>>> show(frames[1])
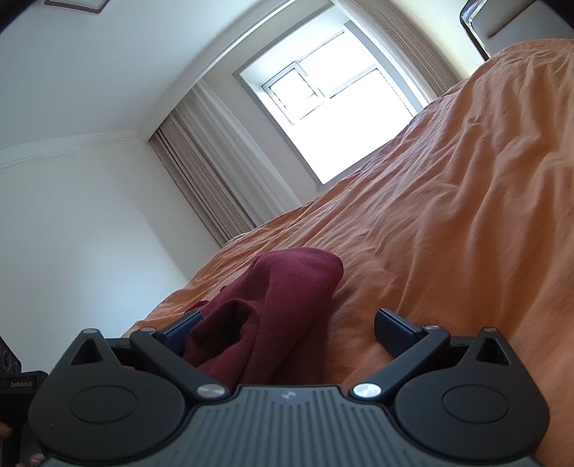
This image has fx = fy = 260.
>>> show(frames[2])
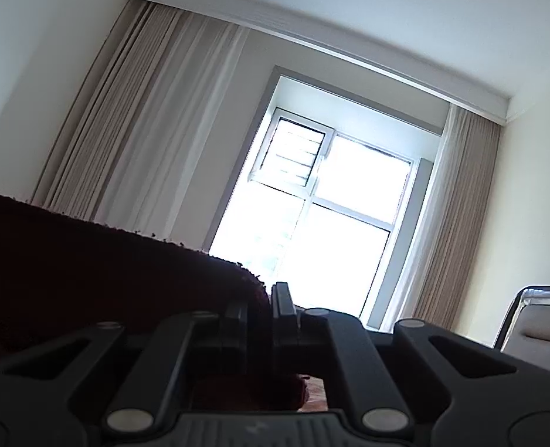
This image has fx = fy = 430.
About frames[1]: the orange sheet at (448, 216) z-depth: 0.5 ft
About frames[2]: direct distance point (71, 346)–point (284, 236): 11.9 ft
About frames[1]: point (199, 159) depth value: 9.6 ft
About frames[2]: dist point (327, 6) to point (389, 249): 6.7 ft
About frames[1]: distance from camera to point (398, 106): 8.8 ft
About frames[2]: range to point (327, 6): 9.3 ft
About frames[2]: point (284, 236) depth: 12.2 ft
